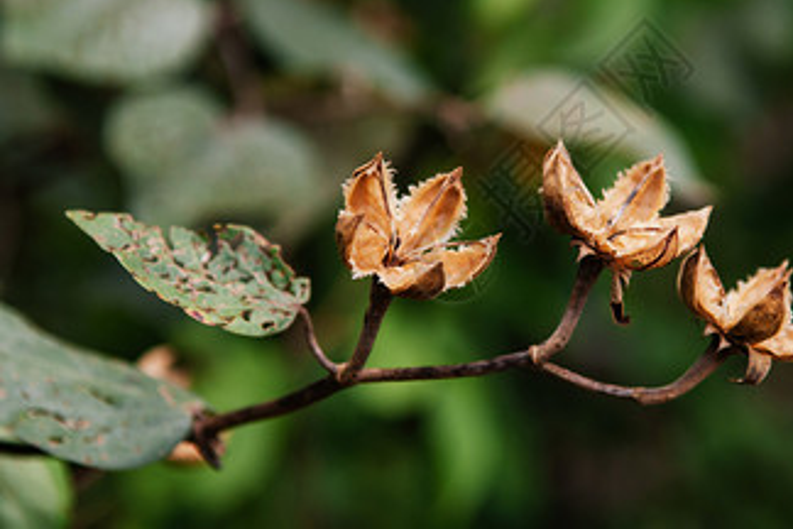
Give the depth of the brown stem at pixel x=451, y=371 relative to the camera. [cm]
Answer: Looking through the camera, the brown stem at pixel x=451, y=371 is about 26.2 cm away.
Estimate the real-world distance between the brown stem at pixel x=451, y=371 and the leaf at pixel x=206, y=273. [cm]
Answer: The estimated distance from the leaf at pixel x=206, y=273 to the brown stem at pixel x=451, y=371 is 4.7 cm.
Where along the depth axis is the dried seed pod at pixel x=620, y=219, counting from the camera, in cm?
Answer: Along the camera's viewing axis, the dried seed pod at pixel x=620, y=219 is 27.3 cm out.
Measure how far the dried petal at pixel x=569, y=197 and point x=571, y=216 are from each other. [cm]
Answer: The vector from the dried petal at pixel x=569, y=197 to point x=571, y=216 has a length of 0.3 cm.
